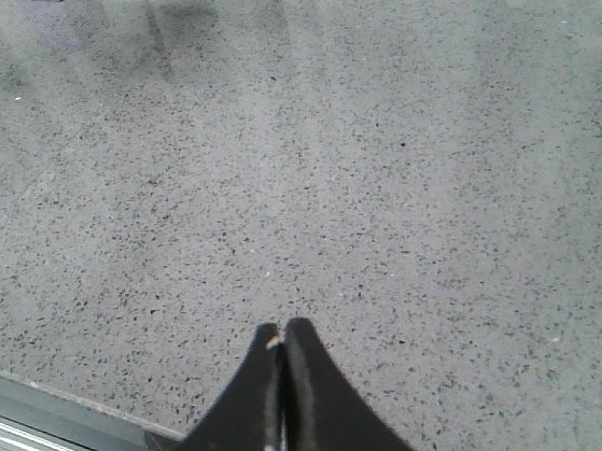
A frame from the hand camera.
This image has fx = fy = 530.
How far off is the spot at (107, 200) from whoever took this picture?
It's roughly 345 millimeters from the lens.
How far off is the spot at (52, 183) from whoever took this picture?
It's roughly 360 millimeters from the lens.
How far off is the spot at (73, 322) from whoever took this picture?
It's roughly 285 millimeters from the lens.
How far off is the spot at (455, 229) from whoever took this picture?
It's roughly 303 millimeters from the lens.
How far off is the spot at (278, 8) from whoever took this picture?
It's roughly 491 millimeters from the lens.
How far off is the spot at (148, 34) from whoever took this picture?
It's roughly 481 millimeters from the lens.
